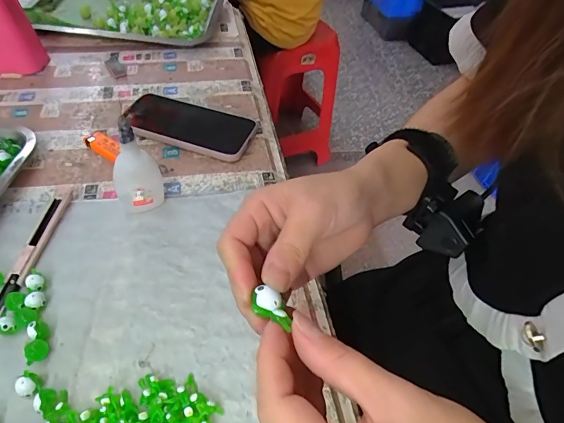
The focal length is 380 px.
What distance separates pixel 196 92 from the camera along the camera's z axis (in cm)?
52.7

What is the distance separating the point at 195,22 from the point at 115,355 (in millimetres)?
546

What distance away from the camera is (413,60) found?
100.09 inches

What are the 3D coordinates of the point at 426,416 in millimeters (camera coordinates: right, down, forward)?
(51, 75, 144)

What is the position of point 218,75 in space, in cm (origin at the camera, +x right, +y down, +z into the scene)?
(-9.7, -20.2, 56.5)

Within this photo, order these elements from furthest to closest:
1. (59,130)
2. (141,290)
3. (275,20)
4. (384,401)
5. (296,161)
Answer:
(296,161)
(275,20)
(59,130)
(141,290)
(384,401)

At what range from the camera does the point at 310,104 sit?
6.201 feet

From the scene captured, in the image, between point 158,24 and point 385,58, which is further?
point 385,58

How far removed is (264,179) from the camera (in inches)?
16.66

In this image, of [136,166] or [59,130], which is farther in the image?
[59,130]

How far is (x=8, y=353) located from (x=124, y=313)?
0.290 feet

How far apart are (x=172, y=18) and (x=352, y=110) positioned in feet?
5.224

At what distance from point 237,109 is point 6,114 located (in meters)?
0.298

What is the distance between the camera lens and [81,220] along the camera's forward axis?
35.5cm

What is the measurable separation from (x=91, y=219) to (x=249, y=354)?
8.12 inches

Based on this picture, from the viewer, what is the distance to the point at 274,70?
1284mm

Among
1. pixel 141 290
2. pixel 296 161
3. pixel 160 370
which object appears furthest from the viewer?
pixel 296 161

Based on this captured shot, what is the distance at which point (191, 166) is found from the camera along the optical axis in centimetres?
42.5

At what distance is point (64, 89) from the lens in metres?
0.507

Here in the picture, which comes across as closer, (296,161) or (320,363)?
(320,363)

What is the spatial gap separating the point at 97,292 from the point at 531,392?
308mm

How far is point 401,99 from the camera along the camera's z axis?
2202 mm

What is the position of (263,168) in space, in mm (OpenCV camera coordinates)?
(-23, -48, 432)
